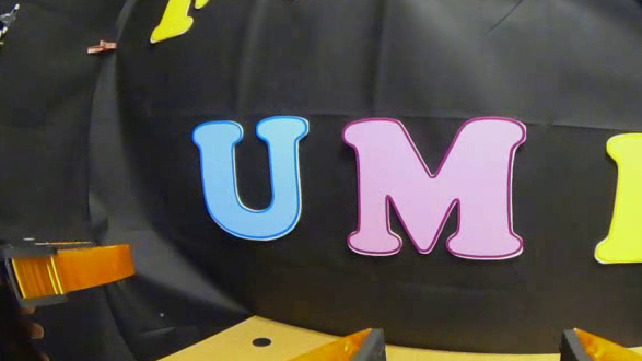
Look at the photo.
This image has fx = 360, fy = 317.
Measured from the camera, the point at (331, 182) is 736 millimeters away.
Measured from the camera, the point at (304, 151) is 757 millimeters away.
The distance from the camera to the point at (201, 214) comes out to 916 millimeters.
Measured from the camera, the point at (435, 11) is 609 millimeters away.
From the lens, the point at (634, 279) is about 466 millimeters away.
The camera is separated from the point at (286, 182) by 777 millimeters.
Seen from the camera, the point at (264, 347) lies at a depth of 822 millimeters.
